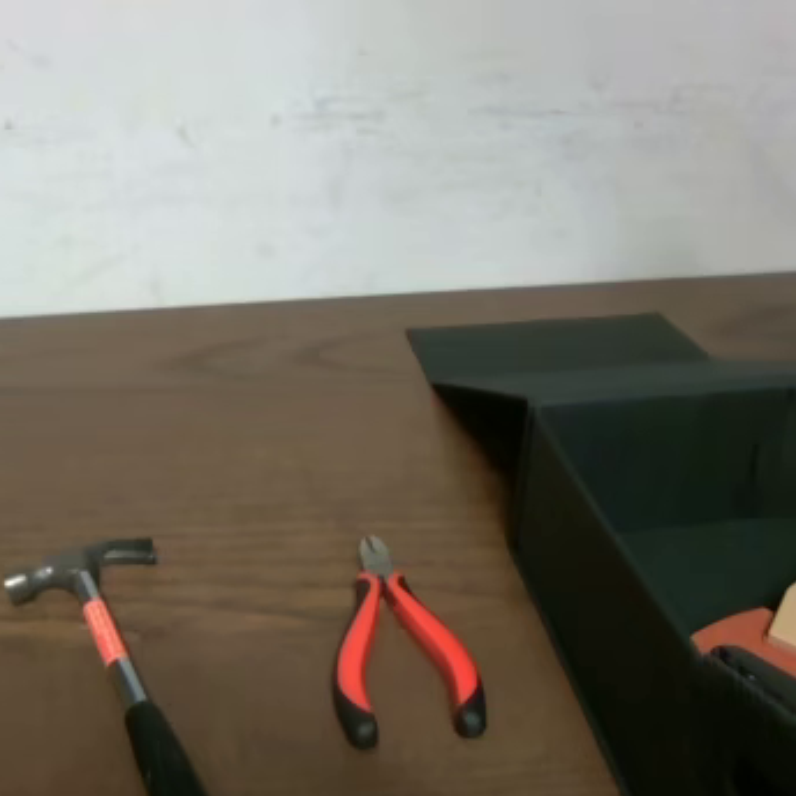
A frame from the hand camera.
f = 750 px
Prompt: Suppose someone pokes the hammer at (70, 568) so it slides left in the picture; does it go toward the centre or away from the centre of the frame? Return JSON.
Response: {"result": "away from the centre"}

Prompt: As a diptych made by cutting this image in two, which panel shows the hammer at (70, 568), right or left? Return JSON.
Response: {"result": "left"}

